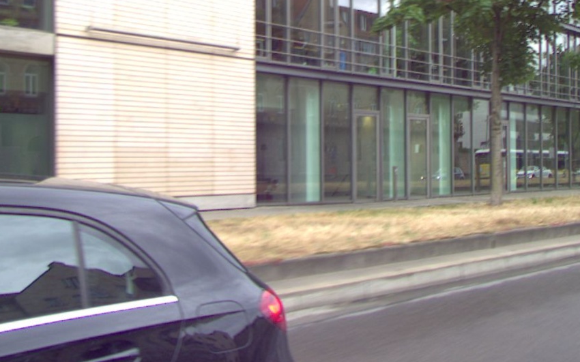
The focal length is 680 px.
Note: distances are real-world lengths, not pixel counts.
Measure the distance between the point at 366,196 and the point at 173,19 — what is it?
9234 millimetres

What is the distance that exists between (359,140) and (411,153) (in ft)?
9.19

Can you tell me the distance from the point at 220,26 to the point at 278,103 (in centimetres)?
447

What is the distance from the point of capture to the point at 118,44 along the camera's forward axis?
15825 mm

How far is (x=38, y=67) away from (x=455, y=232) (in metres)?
11.3

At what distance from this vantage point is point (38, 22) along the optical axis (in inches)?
585

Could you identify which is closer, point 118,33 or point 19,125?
point 19,125

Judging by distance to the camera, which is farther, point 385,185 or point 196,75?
point 385,185

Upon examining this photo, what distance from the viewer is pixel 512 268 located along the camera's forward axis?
30.6ft

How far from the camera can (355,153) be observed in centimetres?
2261

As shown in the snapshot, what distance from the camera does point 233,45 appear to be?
18.0 meters

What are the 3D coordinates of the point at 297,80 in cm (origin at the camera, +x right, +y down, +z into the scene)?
(18, -299, 2093)

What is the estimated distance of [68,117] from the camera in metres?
15.0

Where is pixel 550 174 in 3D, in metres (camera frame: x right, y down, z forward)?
(14.30, -0.40, 38.68)

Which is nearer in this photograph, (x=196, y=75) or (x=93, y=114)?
(x=93, y=114)

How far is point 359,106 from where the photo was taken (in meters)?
27.1

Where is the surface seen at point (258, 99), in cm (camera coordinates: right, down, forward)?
(-101, -249, 2136)

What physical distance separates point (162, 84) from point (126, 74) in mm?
1029

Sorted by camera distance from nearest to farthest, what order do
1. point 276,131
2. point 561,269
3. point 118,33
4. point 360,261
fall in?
point 360,261
point 561,269
point 118,33
point 276,131

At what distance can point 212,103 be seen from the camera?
17.9m

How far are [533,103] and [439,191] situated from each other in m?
8.07

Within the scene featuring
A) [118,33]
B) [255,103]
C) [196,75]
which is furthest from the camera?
[255,103]

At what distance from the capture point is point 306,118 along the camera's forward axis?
857 inches
